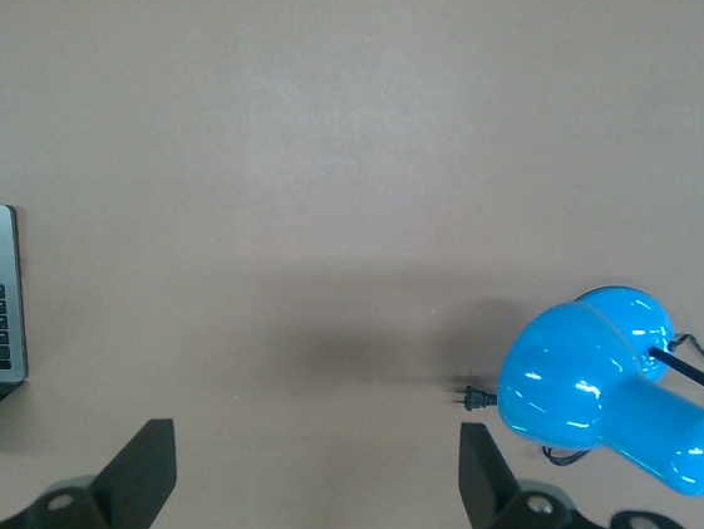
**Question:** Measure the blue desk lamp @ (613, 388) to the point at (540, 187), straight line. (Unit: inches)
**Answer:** 11.1

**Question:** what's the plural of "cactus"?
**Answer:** Cacti or cactuses

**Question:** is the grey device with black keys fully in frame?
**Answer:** No, only its edge shows

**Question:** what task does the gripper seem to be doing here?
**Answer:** Unclear, maybe moving a lamp

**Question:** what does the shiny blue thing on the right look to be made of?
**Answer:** It looks like glossy plastic or painted metal.

